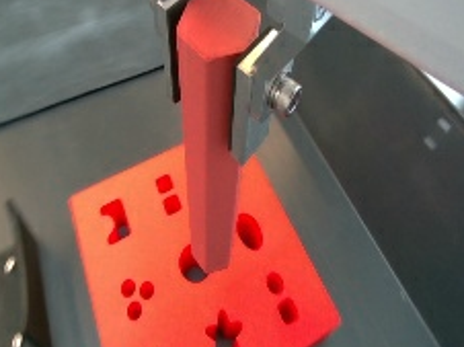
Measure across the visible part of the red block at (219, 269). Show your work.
True size ≈ 22.4 cm
Edge pixels: (99, 329), (294, 232)
Apparent size = √((294 − 99)² + (329 − 232)²) = 218 px
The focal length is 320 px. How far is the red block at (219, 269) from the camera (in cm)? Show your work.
Distance = focal length × true size / apparent size = 320 × 22.4 / 218 = 32.9 cm
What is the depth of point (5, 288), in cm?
37.7
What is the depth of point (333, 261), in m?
0.407
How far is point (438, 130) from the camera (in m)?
0.315
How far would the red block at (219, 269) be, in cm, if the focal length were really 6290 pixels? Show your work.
Distance = focal length × true size / apparent size = 6290 × 22.4 / 218 = 646.3 cm
